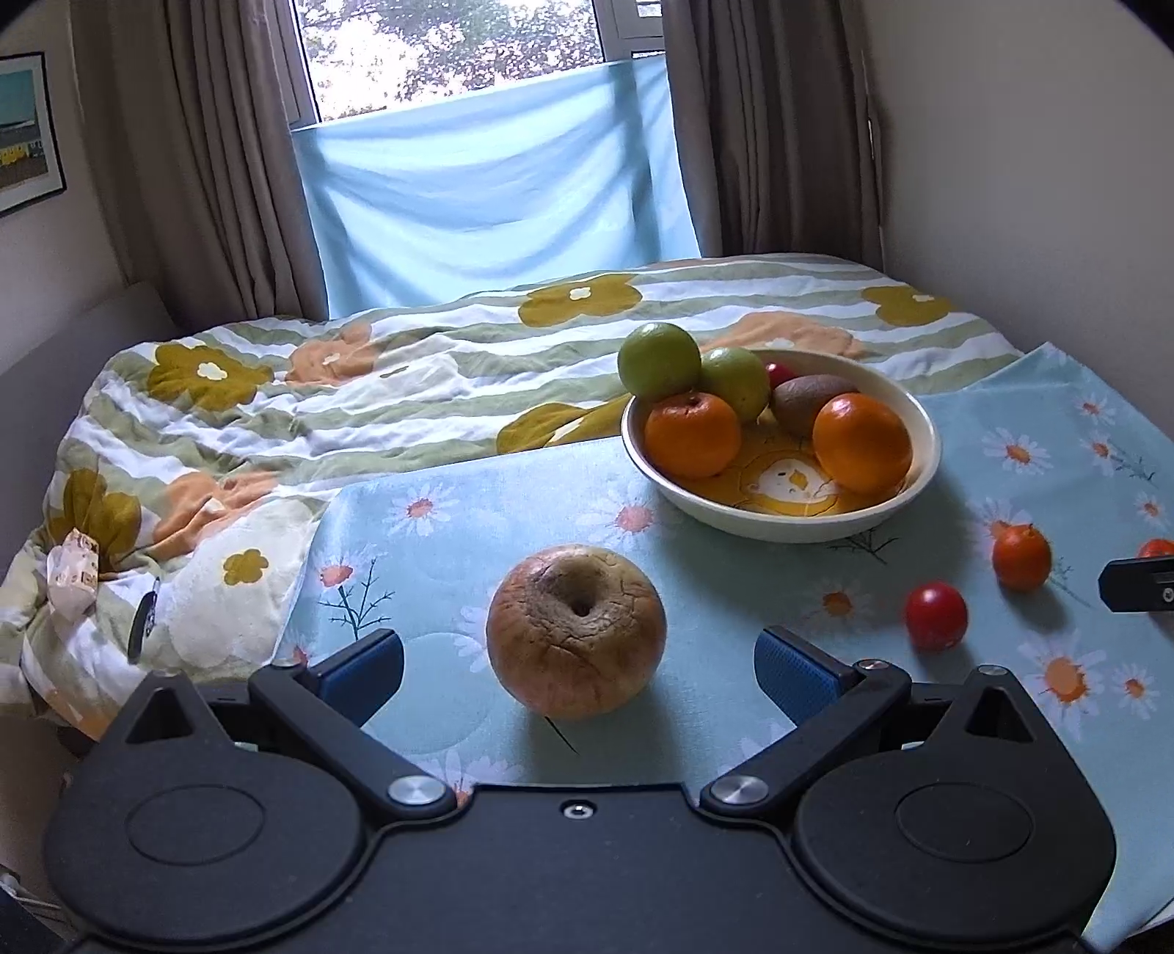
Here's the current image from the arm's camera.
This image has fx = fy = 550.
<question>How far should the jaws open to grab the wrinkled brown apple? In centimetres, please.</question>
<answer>7.1 centimetres</answer>
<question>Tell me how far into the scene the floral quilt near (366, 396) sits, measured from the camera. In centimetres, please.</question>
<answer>97.7 centimetres</answer>
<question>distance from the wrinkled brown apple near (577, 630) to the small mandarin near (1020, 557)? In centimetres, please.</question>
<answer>23.0 centimetres</answer>
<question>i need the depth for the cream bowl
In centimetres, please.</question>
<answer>27.1 centimetres</answer>
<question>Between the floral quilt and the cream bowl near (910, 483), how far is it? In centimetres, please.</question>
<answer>94.4 centimetres</answer>
